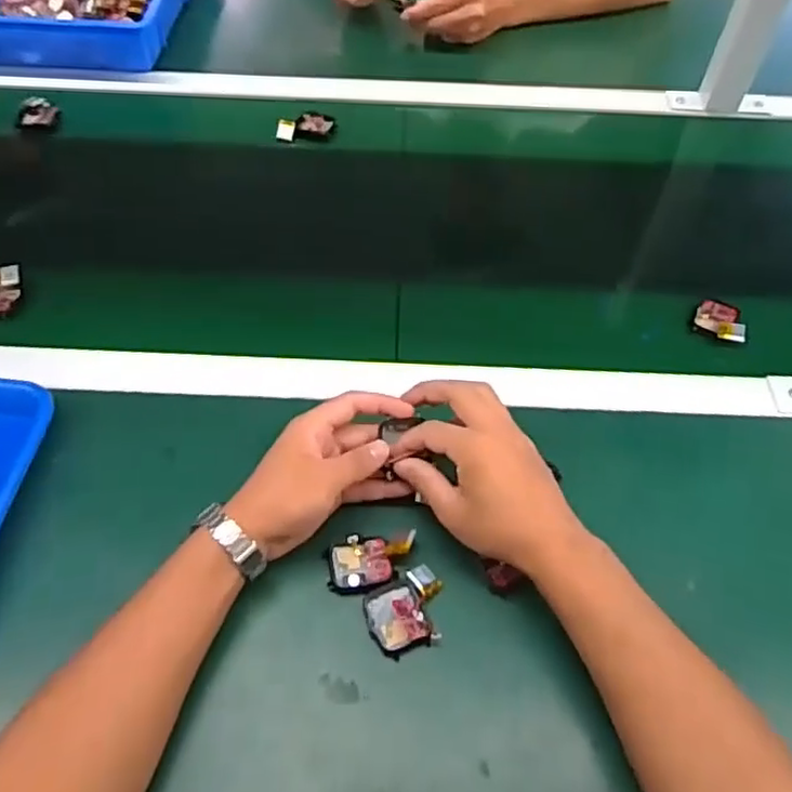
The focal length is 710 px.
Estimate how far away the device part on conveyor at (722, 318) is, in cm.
63.9
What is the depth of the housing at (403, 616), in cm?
47.7
